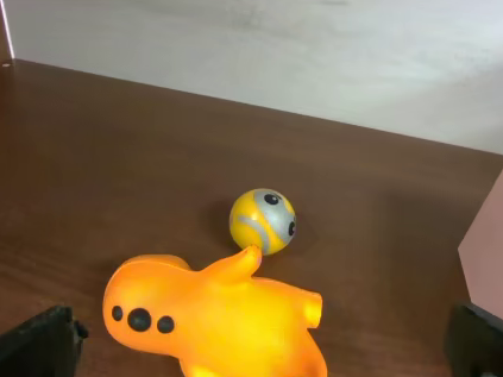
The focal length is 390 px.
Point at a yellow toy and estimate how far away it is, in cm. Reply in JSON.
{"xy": [225, 319], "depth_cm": 22.2}
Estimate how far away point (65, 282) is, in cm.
29.5
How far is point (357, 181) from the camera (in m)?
0.476
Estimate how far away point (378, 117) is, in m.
0.599
